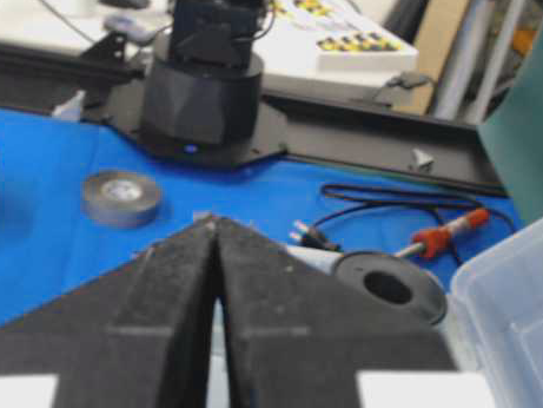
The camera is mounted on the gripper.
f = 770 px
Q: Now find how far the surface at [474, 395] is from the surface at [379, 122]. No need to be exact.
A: 0.82 m.
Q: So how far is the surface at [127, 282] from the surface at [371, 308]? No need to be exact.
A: 0.04 m.
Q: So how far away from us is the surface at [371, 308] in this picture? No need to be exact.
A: 0.10 m.
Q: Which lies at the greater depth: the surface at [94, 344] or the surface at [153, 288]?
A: The surface at [153, 288].
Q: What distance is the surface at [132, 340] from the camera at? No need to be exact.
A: 0.09 m.
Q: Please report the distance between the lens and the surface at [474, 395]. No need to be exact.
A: 0.08 m.
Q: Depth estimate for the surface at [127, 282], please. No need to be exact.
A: 0.11 m.
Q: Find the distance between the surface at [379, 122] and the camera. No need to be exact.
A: 0.89 m.
